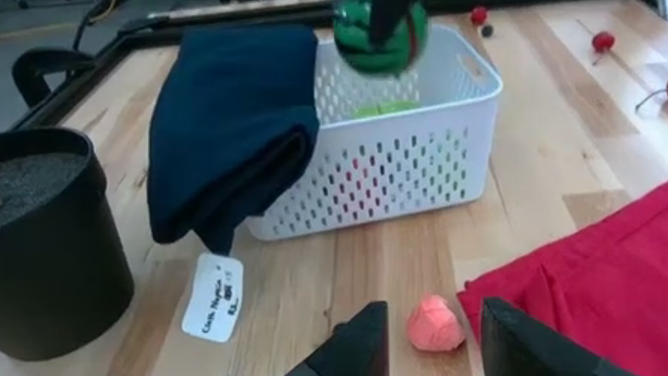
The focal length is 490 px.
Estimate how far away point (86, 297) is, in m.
0.277
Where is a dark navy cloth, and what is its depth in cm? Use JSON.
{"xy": [235, 126], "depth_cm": 28.0}
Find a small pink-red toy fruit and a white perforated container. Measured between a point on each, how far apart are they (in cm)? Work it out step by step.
Small pink-red toy fruit: at (433, 325), depth ≈ 25.5 cm
White perforated container: at (382, 156), depth ≈ 30.5 cm
Offset across the image ≈ 10.1 cm
Depth offset = 30.5 - 25.5 = 5.0 cm
Straight-line distance = √(offset across the image² + depth offset²) = √(10.1² + 5.0²) = 11.3 cm
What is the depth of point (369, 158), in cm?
30.4
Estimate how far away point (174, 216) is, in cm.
26.1
